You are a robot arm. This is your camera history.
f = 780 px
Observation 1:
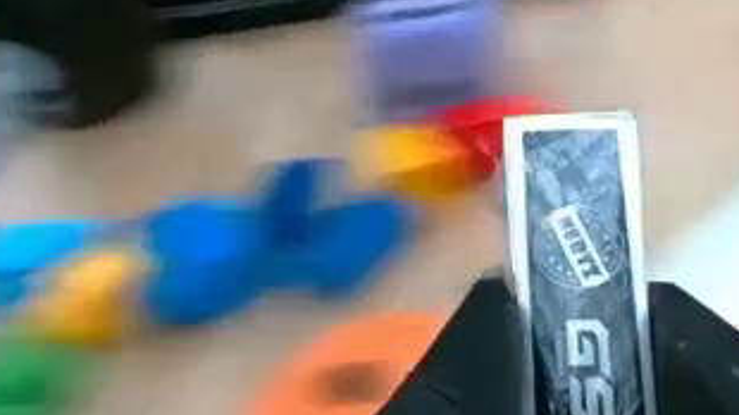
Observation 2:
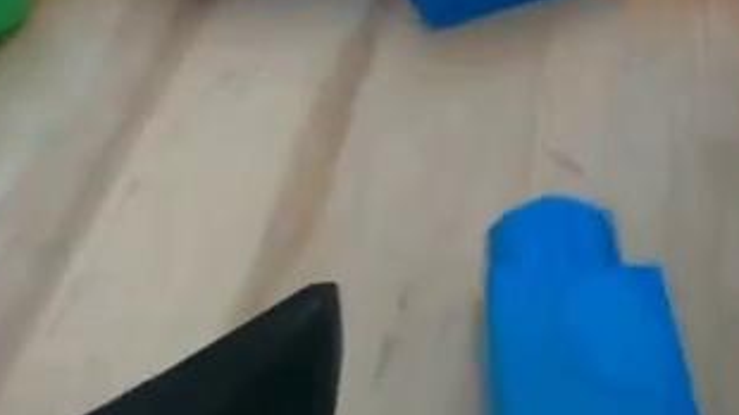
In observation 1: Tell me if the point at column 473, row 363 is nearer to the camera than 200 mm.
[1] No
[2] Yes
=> [2]
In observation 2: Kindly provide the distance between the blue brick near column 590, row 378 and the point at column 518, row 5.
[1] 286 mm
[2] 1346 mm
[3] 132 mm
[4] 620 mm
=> [3]
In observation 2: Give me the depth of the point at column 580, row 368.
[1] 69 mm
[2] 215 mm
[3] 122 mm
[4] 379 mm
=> [3]
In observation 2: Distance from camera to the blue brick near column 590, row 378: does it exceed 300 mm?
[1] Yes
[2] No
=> [2]
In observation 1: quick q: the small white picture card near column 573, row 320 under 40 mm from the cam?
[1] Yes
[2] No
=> [2]
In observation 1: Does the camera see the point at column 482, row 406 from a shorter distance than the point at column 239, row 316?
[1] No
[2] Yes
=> [2]
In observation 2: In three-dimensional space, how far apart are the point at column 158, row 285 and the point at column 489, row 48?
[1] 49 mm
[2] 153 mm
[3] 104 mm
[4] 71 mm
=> [3]
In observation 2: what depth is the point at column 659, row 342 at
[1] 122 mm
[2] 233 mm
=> [1]
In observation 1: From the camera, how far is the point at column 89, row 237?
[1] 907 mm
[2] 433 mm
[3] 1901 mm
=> [2]
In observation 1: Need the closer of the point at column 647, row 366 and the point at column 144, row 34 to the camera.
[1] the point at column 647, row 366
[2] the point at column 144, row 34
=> [1]
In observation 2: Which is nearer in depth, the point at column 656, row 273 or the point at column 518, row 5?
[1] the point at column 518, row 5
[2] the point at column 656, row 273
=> [2]
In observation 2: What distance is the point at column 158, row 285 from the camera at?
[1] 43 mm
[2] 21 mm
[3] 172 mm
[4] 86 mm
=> [3]
